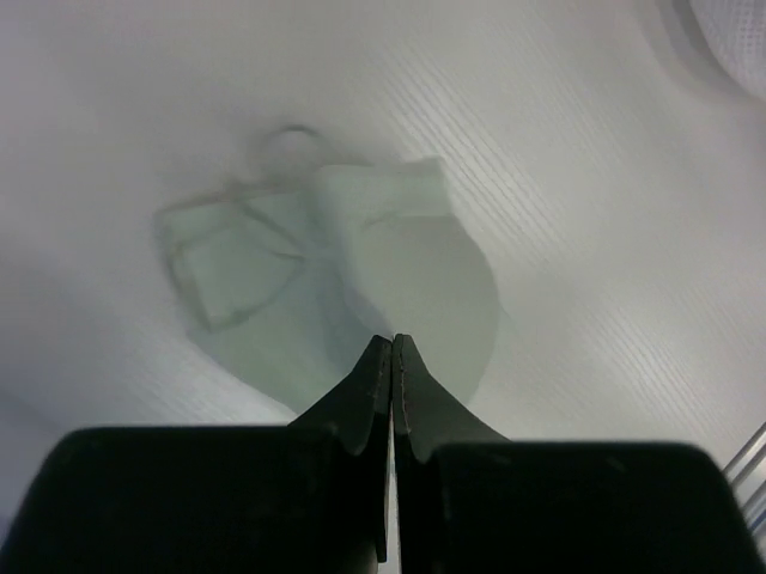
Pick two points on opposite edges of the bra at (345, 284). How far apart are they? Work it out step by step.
Physical span ≈ 16.7 cm
Edges: (179, 295), (492, 275)
Span in pixels = √((492 − 179)² + (295 − 275)²) = 314 px
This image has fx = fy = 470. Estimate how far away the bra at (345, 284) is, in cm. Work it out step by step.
Depth = focal length × physical span ÷ span in pixels = 470 × 16.7 ÷ 314 = 25.0 cm
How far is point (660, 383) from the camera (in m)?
0.340
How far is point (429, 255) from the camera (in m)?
0.251
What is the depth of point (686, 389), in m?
0.349
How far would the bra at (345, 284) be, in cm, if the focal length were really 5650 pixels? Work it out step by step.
Depth = focal length × physical span ÷ span in pixels = 5650 × 16.7 ÷ 314 = 300.5 cm
